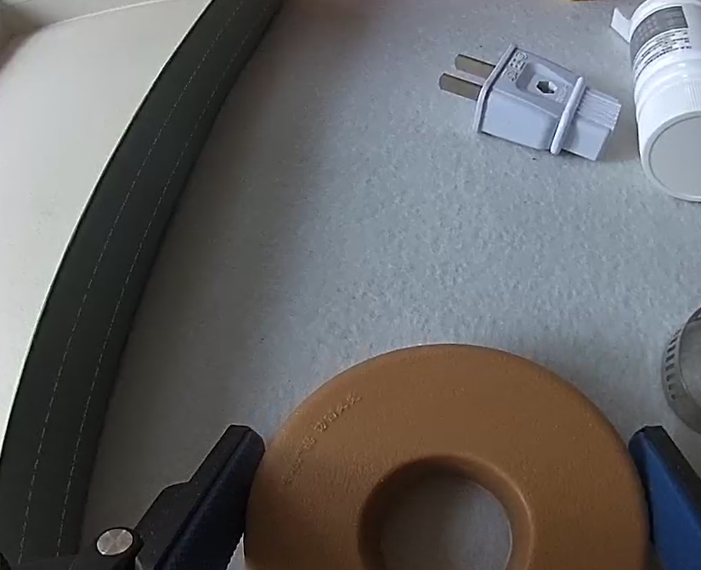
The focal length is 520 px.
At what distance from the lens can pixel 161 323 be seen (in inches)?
5.67

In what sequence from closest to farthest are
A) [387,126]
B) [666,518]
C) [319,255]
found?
[666,518] < [319,255] < [387,126]

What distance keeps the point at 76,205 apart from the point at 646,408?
0.623 feet

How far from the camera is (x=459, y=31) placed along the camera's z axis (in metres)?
0.187

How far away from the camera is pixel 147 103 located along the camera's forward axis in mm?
136

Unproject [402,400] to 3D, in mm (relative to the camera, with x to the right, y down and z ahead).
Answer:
(10, 23, 104)

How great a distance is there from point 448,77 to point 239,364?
0.349ft

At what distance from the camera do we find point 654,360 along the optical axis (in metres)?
0.116

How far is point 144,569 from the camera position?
0.069m

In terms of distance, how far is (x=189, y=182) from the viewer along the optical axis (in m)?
0.168

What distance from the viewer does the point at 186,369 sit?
0.136 meters

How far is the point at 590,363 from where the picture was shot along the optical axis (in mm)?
119

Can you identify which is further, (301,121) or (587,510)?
(301,121)

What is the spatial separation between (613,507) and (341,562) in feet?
0.175

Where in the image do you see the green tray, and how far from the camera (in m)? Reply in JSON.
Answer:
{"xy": [136, 193], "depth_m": 0.139}

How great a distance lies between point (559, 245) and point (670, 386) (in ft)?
0.163

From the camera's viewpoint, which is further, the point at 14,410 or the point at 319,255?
the point at 319,255

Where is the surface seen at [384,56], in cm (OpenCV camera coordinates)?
(1.0, -8.6, 18.4)
